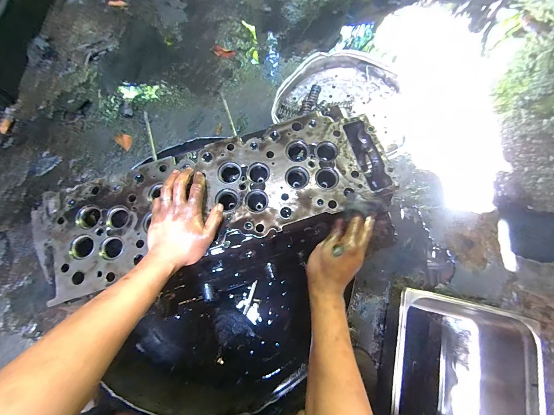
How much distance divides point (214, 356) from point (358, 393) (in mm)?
416

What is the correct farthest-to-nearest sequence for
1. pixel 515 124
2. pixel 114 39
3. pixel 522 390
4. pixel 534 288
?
pixel 114 39 → pixel 515 124 → pixel 534 288 → pixel 522 390

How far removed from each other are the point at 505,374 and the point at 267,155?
26.37 inches

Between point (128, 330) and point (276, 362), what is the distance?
1.327 ft

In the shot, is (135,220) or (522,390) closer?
(135,220)

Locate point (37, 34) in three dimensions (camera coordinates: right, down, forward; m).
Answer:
(-0.860, -0.621, 0.916)

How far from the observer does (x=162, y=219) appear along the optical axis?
0.398 m

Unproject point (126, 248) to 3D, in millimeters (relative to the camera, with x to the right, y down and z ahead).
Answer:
(-252, 68, 429)

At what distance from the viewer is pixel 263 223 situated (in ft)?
1.392

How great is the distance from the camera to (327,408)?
0.971 feet

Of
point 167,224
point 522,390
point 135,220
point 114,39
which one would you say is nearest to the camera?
point 167,224

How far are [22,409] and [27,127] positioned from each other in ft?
3.218

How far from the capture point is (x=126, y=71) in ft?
2.864

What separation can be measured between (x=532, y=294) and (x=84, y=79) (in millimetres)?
1505

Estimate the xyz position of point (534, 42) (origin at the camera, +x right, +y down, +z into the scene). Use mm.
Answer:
(914, -586, 905)

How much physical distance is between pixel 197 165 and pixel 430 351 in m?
0.714

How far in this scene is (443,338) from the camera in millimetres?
644

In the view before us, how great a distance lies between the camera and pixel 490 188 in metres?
0.745

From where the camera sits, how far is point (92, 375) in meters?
0.248

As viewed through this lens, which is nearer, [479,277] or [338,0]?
[479,277]

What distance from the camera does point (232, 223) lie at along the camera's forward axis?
424 millimetres

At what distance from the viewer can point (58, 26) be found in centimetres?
93.0
